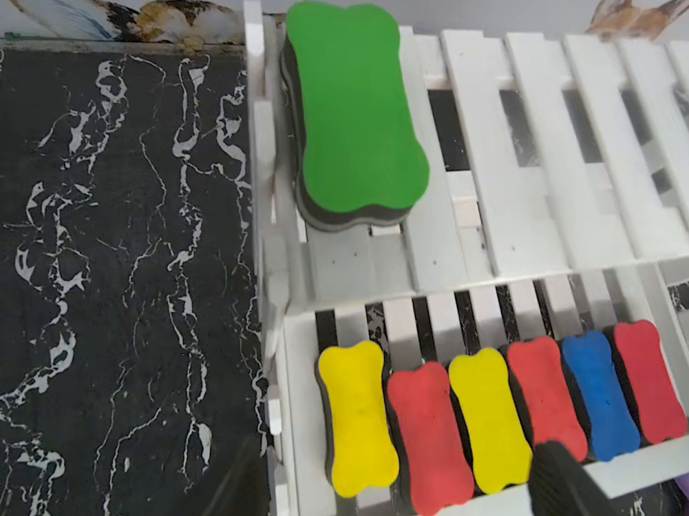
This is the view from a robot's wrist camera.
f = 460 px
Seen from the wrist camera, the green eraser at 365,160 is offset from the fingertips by 1.0 cm to the left.
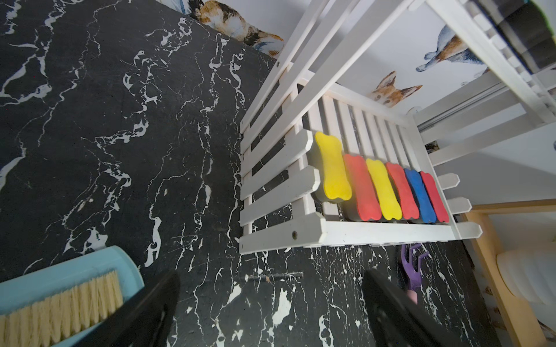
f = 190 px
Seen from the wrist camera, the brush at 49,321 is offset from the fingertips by 19.3 cm to the left.
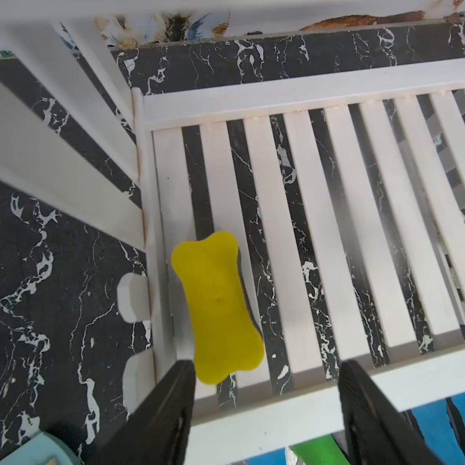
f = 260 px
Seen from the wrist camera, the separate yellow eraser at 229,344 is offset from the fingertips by 2.0 cm to the left.
